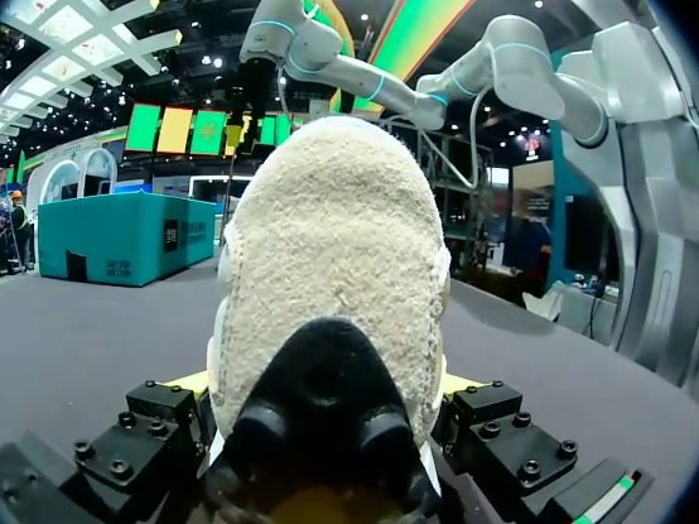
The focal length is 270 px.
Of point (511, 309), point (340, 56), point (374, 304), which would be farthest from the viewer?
point (340, 56)

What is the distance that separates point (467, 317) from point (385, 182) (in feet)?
0.966

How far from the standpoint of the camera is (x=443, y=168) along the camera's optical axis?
234.1 cm

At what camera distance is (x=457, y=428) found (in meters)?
0.072

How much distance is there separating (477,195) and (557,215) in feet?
2.854

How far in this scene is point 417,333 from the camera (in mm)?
73

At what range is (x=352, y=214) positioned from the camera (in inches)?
3.16

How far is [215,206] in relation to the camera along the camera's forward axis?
622 mm

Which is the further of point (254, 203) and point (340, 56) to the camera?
point (340, 56)

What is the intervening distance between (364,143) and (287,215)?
0.122 ft

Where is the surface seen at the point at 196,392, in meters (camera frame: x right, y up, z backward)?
(-0.054, -0.045, -0.075)

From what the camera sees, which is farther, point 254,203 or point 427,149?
point 427,149

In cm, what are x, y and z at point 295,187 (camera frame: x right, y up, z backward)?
(-1.6, 2.3, -8.0)

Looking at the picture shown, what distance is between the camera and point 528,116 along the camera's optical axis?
11.769 feet

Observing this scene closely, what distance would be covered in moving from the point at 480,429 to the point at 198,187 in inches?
214.34

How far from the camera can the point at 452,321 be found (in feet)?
0.992

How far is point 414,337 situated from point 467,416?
0.033 m

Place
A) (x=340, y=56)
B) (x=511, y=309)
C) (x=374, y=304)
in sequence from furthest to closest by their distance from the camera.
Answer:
1. (x=340, y=56)
2. (x=511, y=309)
3. (x=374, y=304)

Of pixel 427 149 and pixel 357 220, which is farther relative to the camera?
pixel 427 149

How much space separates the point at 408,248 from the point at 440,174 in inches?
101.33

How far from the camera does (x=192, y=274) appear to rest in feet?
1.378

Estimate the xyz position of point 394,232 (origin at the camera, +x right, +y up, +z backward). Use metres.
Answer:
(0.014, 0.009, -0.081)

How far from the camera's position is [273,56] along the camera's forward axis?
0.380 metres
